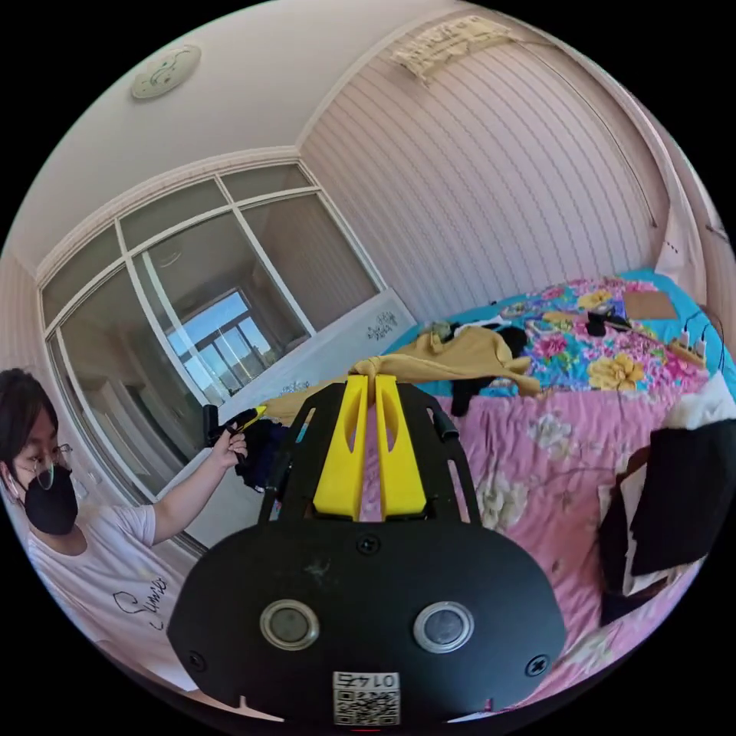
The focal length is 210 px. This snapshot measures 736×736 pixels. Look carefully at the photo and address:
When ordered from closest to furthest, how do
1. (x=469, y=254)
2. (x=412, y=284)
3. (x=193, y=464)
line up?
(x=193, y=464) < (x=469, y=254) < (x=412, y=284)

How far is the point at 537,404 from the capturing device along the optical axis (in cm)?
53.6

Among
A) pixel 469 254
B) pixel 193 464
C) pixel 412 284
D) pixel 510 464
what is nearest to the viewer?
pixel 510 464

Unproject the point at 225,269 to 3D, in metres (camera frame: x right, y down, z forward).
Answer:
(-1.053, -0.785, 1.254)

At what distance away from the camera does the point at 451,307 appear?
1717 millimetres

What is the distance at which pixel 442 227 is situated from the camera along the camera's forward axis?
1.319 meters

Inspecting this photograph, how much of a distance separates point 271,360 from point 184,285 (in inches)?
33.84

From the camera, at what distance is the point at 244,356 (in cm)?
134.7

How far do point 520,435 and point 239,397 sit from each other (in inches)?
55.62

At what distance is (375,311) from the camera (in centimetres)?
182.6

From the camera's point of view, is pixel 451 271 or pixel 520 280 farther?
pixel 451 271

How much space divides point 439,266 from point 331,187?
1.307 m

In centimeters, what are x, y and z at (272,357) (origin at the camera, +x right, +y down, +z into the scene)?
(-69.4, -14.1, 145.5)

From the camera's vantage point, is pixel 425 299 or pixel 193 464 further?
pixel 425 299

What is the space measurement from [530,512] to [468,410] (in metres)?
0.417

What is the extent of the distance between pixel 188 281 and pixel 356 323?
1335 millimetres

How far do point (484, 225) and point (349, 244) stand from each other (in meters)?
1.231

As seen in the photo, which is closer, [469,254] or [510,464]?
[510,464]

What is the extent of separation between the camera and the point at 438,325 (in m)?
1.340

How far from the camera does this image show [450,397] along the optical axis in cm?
84.0

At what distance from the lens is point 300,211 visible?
1.581 meters

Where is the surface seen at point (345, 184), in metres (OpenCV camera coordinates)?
(-0.216, -1.747, 1.488)

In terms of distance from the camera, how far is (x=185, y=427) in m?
1.119
